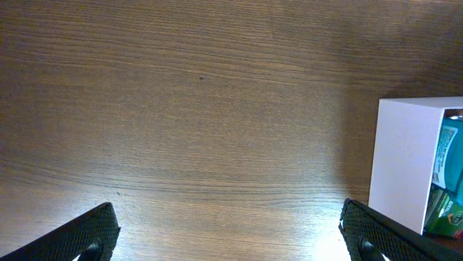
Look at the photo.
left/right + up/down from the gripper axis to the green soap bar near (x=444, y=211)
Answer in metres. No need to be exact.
0.27m right, then 0.15m down.
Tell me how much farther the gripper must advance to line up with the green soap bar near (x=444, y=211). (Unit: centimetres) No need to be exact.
15cm.
